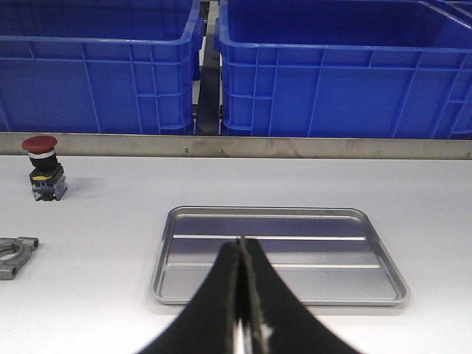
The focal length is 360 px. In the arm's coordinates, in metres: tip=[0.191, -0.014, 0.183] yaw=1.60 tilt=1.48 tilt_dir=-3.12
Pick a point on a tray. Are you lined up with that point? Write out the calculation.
Tray: at (328, 254)
Where the gripper would land, going straight down: below the image
Error right in the image: about 0.095 m
Error up in the image: about 0.216 m
Image right, in the arm's axes = (cos(yaw), sin(yaw)) = (cos(1.60), sin(1.60)) = (-0.029, 1.000)
Image up, in the arm's axes = (-sin(yaw), cos(yaw)) = (-1.000, -0.029)
Move = error right * image right + error up * image up = 0.095 * (-0.029, 1.000) + 0.216 * (-1.000, -0.029) = (-0.219, 0.089) m
Goal = tip + move = (0.191, -0.014) + (-0.219, 0.089) = (-0.028, 0.075) m
Length of the move = sqrt((-0.219)^2 + 0.089^2) = 0.236 m
Lined up (within 0.02 m)? 0.236 >= 0.02, so no
